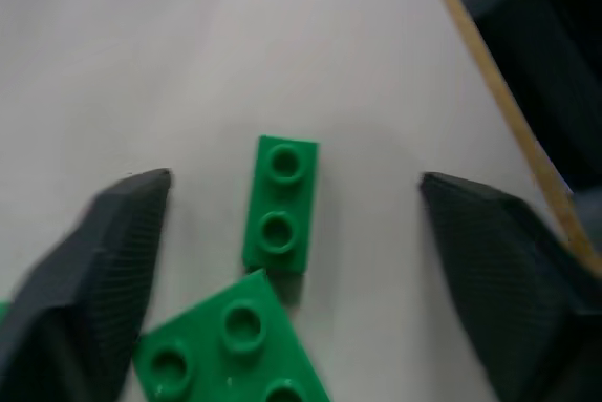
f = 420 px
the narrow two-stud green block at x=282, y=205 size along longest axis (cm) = 3.1
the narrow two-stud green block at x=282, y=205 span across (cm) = 1.4
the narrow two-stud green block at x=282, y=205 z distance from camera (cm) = 9.7
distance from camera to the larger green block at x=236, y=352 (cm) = 7.8
